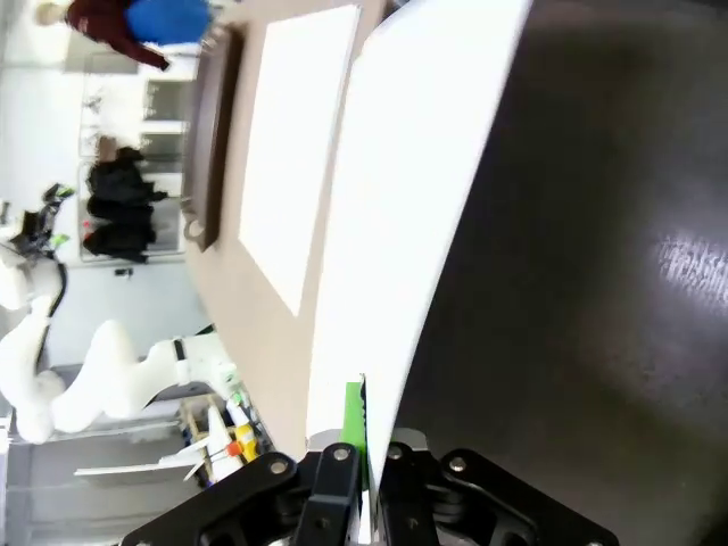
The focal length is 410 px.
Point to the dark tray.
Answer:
[592,226]

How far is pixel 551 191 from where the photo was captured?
166 mm

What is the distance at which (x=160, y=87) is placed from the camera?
3362 millimetres

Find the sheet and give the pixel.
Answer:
(410,204)

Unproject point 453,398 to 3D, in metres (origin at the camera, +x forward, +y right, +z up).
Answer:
(0.227, 0.051, -0.067)

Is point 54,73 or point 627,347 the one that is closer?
point 627,347

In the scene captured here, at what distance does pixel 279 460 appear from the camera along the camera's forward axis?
10.0 centimetres

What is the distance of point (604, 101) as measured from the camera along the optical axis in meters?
0.14

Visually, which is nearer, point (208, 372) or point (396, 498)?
point (396, 498)

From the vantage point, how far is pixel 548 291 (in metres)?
0.17

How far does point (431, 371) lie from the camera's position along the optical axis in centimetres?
24.2

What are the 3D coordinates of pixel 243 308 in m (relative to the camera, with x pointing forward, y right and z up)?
(0.566, -0.173, -0.038)

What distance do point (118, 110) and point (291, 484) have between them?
4438mm

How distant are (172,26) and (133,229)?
2.73 m

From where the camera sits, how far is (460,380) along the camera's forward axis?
222mm

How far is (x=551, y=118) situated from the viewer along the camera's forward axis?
0.527ft

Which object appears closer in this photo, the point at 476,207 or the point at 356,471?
the point at 356,471

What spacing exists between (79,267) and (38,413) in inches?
150.78

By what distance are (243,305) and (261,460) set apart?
1.601 feet
